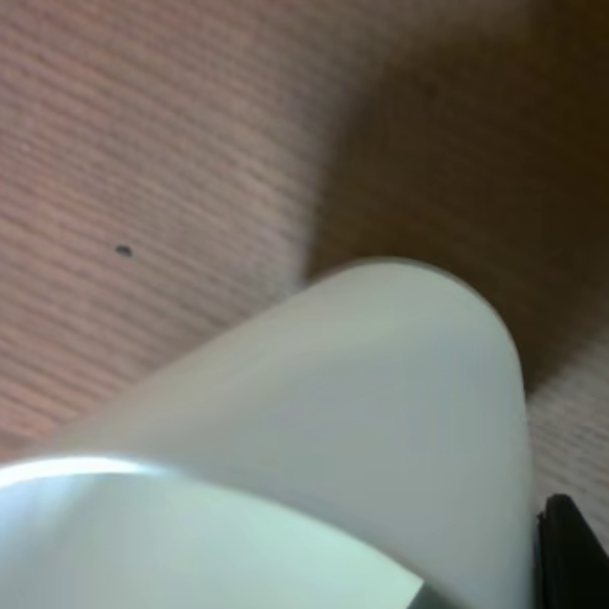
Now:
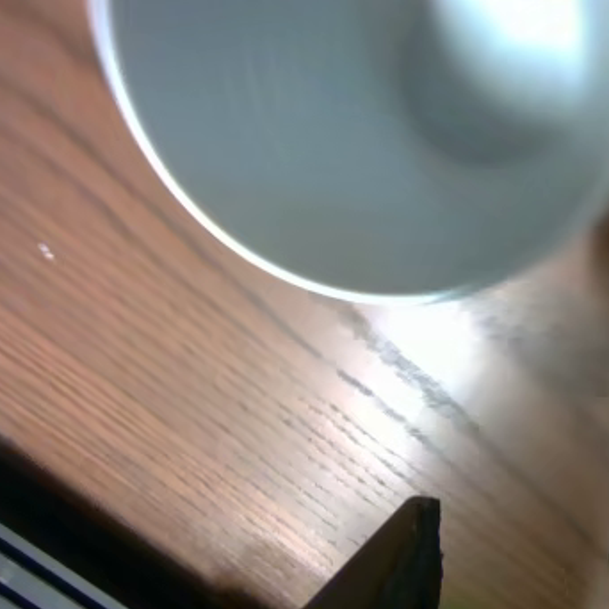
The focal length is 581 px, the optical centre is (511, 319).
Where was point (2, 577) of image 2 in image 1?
out of view
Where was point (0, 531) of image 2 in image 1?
out of view
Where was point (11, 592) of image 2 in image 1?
out of view
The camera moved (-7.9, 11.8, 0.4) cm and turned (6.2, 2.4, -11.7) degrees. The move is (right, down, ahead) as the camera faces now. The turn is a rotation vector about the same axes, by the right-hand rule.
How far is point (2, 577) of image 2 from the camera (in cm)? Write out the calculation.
Same point in image 1: out of view, so can't triangulate
Depth by eye ≈ 21.1 cm
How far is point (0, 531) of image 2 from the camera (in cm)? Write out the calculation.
Same point in image 1: out of view, so can't triangulate
Depth by eye ≈ 20.5 cm
